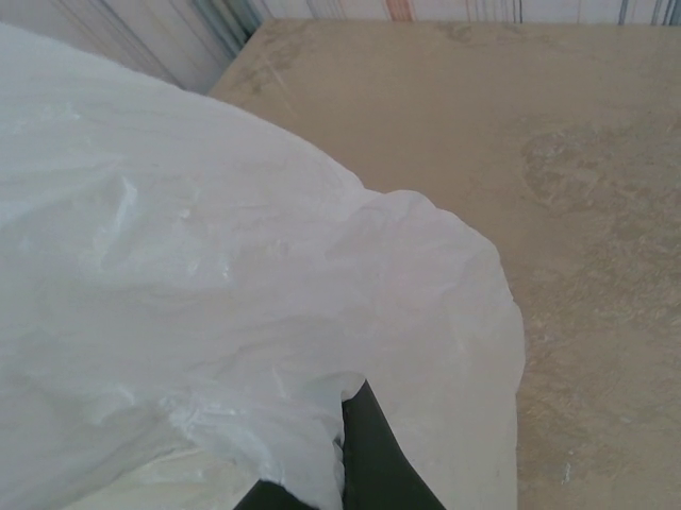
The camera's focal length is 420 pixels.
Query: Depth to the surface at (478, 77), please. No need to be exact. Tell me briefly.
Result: Looking through the camera, the surface at (478, 77) is about 41 centimetres away.
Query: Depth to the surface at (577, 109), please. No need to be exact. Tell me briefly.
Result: Looking through the camera, the surface at (577, 109) is about 35 centimetres away.
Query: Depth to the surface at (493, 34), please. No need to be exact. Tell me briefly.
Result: Looking through the camera, the surface at (493, 34) is about 43 centimetres away.
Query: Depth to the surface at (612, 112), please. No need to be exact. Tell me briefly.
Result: Looking through the camera, the surface at (612, 112) is about 34 centimetres away.
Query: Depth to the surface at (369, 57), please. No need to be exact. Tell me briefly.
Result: Looking through the camera, the surface at (369, 57) is about 49 centimetres away.
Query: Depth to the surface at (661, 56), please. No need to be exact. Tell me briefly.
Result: Looking through the camera, the surface at (661, 56) is about 34 centimetres away.
